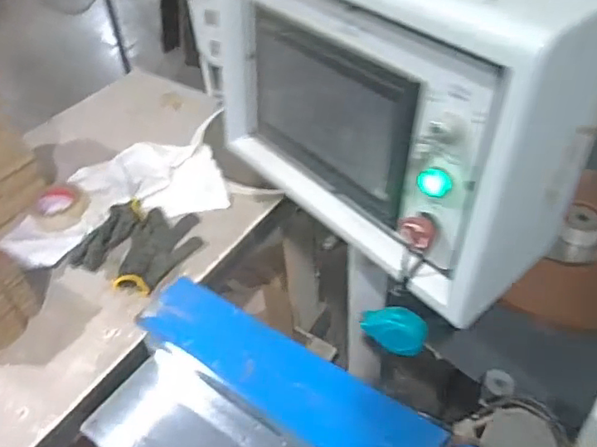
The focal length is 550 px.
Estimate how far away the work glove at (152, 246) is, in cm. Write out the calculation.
Opposite edges: (114, 287), (193, 214)
Actual span: about 20.3 cm
Span in the image = sqrt((193 - 114)^2 + (287 - 214)^2) = 108 px
Depth = focal length * actual span / span in the image = 550 * 20.3 / 108 = 103.4 cm
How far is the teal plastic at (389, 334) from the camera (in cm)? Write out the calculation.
Opposite edges: (360, 327), (428, 327)
Actual span: about 8.2 cm
Span in the image = 428 - 360 = 68 px
Depth = focal length * actual span / span in the image = 550 * 8.2 / 68 = 66.3 cm
